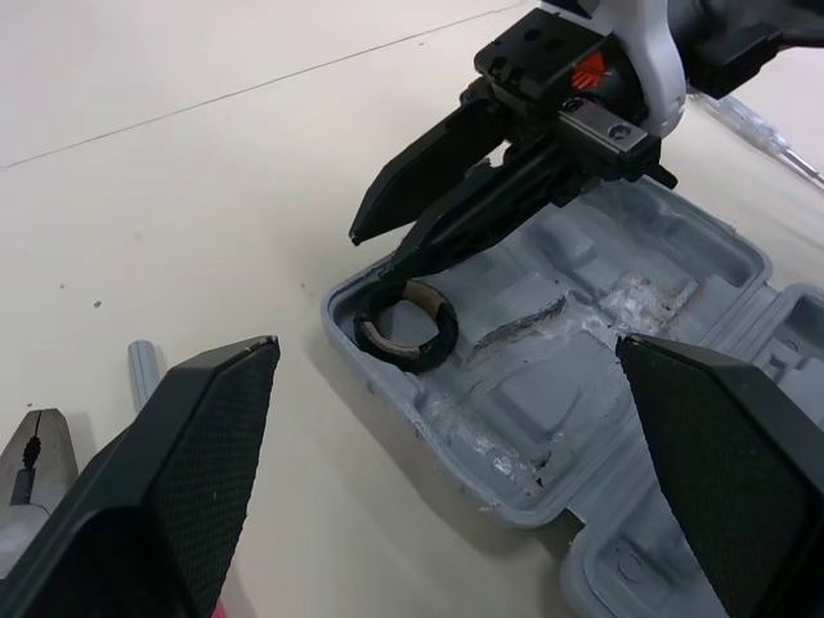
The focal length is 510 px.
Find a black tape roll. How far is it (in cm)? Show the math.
Location: (416, 359)
Edge pixels: (360, 302), (453, 346)
Span in pixels = √((453 - 360)² + (346 - 302)²) = 103 px
Physical span ≈ 4.3 cm
Distance from the camera = focal length × physical span / span in pixels = 510 × 4.3 / 103 = 21.3 cm
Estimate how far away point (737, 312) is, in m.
0.222
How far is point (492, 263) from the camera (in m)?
0.236
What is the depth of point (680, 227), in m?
0.254
